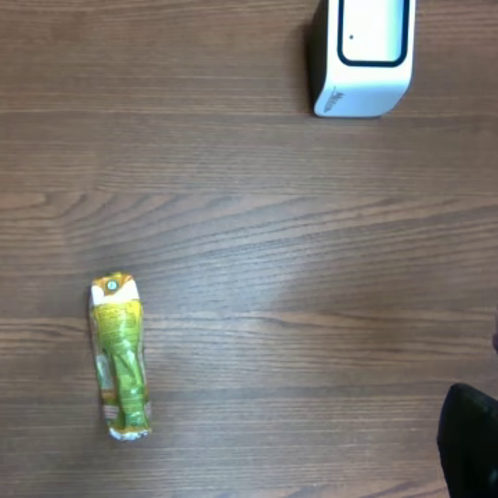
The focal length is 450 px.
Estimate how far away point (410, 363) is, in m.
0.46
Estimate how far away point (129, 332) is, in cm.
37.6
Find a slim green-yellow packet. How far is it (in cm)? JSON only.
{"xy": [115, 303], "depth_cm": 37.7}
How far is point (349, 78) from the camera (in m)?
0.44
